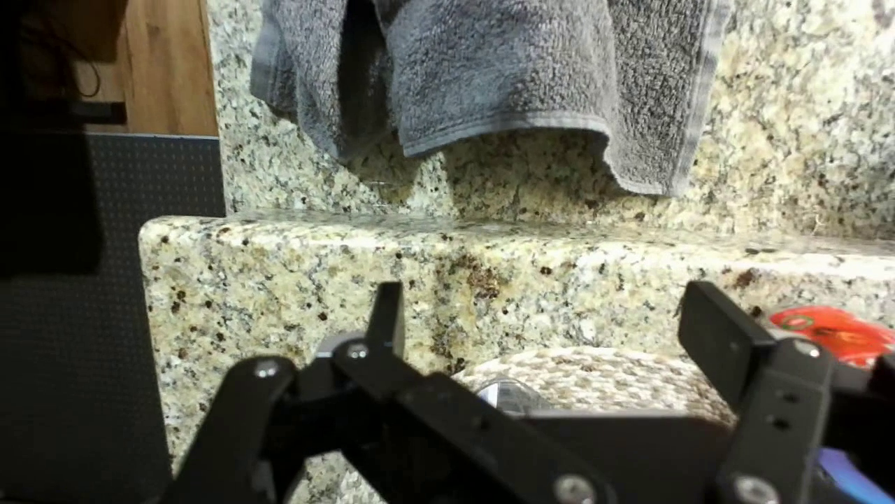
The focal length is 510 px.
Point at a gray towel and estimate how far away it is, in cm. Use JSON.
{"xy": [498, 65], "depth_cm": 26.2}
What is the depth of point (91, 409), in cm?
161.5
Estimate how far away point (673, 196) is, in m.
0.41
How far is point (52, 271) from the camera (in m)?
1.49
